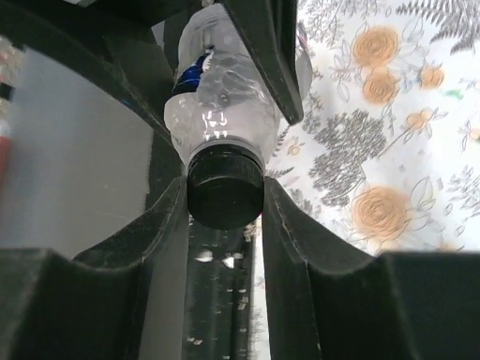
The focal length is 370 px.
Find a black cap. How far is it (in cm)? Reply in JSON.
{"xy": [226, 182], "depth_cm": 13.0}
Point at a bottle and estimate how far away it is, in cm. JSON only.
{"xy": [222, 112], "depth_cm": 15.2}
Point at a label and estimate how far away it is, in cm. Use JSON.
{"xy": [188, 81], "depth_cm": 16.4}
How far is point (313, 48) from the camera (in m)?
0.361
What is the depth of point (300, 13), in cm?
38.3
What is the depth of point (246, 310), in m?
0.319
